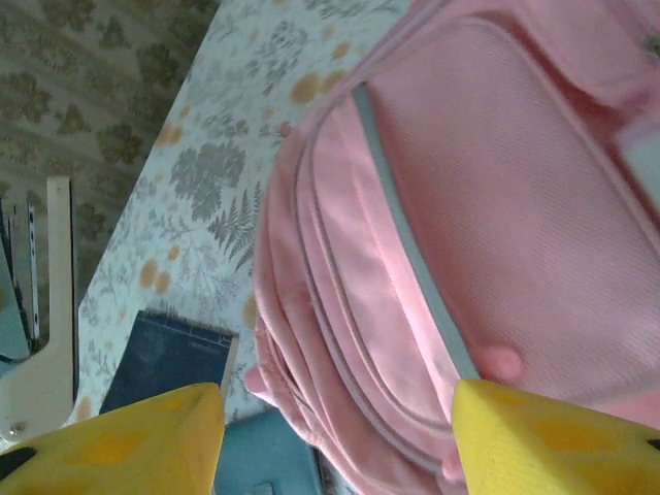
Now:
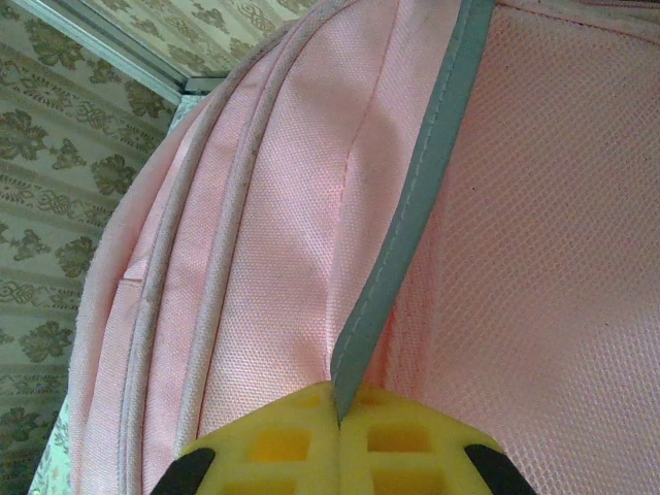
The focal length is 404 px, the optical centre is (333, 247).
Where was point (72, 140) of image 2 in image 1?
[119, 19]
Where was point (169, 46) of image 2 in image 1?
out of view
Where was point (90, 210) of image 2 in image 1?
[132, 97]
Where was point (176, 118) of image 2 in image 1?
[223, 9]
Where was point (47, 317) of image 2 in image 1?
[85, 198]
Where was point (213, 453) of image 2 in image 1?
on the gripper
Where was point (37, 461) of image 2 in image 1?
hidden
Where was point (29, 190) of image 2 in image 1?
[75, 63]
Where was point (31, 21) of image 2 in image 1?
out of view
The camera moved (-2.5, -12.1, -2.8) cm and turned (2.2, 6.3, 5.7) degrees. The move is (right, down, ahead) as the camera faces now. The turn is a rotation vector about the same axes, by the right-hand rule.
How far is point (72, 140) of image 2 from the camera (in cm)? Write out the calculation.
Same point in image 1: (119, 19)
Lens distortion: small
With the camera's turn undone = (119, 19) rotated by (-2.2, -6.3, -5.7) degrees = (41, 49)
Shift in y = 49 - 140 = -91 px
Pixels from centre = 49 - 247 = -198 px
Depth = (focal length * move down - pixels from centre * move ahead) / shift = (404 * (-12.1) - (-198) * (-2.8)) / (-91) = (-4888.4 - 554.4) / (-91) = -5442.8 / (-91) = 59.8 cm
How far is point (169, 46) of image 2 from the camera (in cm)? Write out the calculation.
Same point in image 1: out of view, so can't triangulate
Depth ~ 57.7 cm
